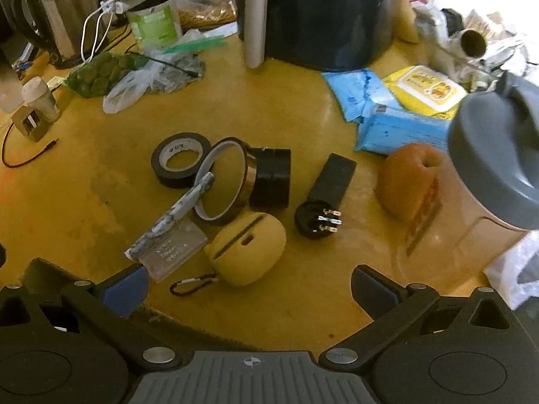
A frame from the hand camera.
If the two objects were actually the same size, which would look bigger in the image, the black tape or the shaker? The shaker
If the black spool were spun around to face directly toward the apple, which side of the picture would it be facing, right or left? Right
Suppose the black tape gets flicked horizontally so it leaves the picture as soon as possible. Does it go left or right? Left
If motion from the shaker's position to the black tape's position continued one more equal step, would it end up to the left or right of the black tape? Left
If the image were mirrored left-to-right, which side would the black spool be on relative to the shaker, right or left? Right
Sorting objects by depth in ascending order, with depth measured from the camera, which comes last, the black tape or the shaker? The black tape
